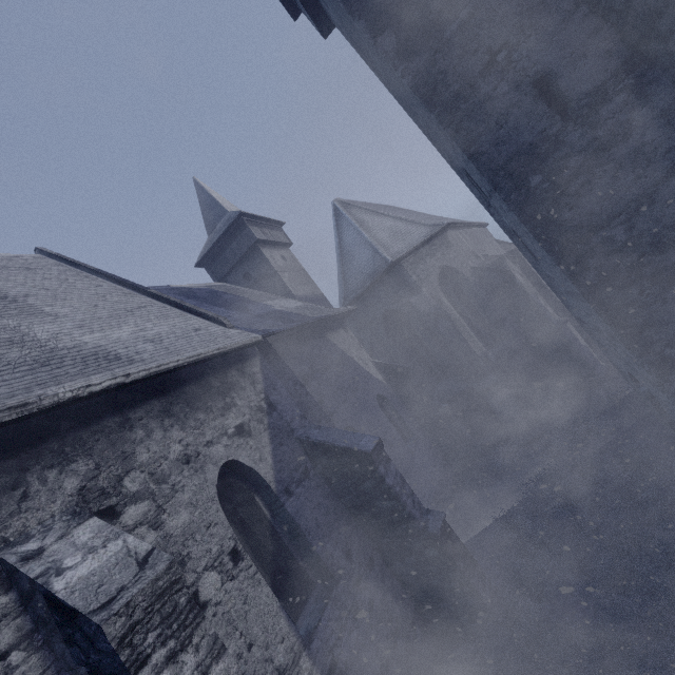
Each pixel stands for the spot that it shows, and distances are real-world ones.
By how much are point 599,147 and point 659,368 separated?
141 inches

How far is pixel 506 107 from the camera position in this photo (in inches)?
220

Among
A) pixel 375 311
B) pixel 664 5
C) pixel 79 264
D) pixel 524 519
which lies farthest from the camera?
pixel 375 311

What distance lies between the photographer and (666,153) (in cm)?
489

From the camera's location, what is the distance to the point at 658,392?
5707 millimetres

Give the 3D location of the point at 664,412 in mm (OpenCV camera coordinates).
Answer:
(7031, 1619, 7246)

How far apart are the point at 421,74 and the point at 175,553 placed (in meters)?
8.37

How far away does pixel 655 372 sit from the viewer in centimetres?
535

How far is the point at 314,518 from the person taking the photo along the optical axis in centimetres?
609

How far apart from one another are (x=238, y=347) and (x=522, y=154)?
6093 millimetres

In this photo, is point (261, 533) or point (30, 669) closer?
point (30, 669)

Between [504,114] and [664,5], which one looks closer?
[664,5]

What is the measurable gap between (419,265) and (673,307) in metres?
8.04

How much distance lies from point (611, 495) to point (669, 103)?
6.78 metres

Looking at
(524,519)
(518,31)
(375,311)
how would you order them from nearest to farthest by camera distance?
1. (518,31)
2. (524,519)
3. (375,311)

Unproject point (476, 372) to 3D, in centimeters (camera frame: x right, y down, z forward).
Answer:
(458, 117, 1114)

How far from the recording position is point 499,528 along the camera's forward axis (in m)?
8.10

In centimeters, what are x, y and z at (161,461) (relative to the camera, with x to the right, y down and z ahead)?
(-247, 174, 474)

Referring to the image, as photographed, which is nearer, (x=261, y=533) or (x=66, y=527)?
(x=66, y=527)

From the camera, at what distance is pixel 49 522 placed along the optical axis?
11.5 feet

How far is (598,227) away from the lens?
5344 millimetres

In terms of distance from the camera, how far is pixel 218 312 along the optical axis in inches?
391

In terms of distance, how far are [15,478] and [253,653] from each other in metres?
3.44
